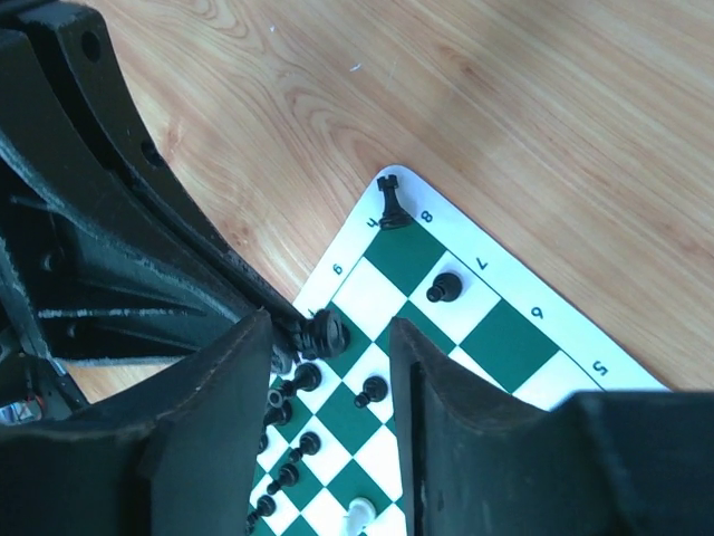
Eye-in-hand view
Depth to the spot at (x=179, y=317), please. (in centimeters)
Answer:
Roughly 15.5 cm
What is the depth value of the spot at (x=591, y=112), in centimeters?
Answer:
Roughly 21.2 cm
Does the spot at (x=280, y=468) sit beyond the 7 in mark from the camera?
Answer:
Yes
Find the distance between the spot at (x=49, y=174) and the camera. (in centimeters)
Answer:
Roughly 11.3 cm
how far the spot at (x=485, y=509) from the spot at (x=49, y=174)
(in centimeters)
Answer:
Roughly 11.7 cm
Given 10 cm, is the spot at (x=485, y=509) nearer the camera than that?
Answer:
Yes
